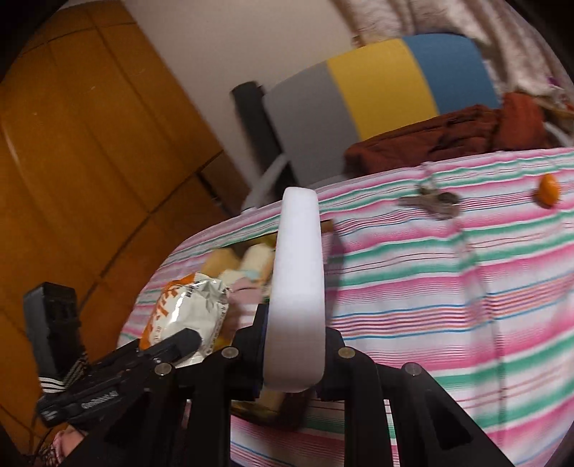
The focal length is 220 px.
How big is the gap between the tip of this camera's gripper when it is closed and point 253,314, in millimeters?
119

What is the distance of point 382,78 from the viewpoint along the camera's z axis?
631 millimetres

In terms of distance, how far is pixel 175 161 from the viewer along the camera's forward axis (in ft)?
3.313

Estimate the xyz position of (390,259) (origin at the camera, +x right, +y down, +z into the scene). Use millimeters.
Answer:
(136, 10, 266)

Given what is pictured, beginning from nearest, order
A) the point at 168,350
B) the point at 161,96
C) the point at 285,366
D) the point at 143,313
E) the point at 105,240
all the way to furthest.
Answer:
1. the point at 285,366
2. the point at 168,350
3. the point at 143,313
4. the point at 105,240
5. the point at 161,96

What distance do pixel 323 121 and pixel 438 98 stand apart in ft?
1.765

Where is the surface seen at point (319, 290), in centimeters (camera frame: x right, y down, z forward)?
(1.5, 1.7, 9.5)

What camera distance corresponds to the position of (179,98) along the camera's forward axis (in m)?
1.031

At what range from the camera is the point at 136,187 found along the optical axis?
31.50 inches

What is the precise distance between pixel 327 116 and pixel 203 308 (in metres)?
0.953

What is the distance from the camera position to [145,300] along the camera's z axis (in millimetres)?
624

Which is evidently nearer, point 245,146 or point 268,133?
point 268,133

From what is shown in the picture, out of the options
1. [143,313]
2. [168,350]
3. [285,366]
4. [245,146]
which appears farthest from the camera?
[245,146]

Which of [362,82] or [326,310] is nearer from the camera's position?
[326,310]

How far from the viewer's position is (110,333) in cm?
59.3

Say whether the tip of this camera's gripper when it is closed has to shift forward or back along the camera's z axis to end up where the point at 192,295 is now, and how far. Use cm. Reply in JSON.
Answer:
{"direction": "forward", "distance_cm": 3.7}

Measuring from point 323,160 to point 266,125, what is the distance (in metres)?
0.381

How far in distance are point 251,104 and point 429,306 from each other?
3.967ft

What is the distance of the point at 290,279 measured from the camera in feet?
0.320

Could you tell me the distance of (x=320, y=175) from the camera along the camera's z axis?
39.62 inches

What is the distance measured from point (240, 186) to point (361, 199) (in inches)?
47.63

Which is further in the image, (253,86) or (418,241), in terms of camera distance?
(253,86)

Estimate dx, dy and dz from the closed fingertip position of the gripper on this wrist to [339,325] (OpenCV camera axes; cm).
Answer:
(6.0, 4.8, 11.1)

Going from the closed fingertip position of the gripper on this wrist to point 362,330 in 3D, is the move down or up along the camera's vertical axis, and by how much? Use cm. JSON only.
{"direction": "down", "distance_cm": 4.8}

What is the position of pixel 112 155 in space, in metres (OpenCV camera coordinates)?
(-0.769, -0.431, 0.686)

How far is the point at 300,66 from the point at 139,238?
1.169 metres

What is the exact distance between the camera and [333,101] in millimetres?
777
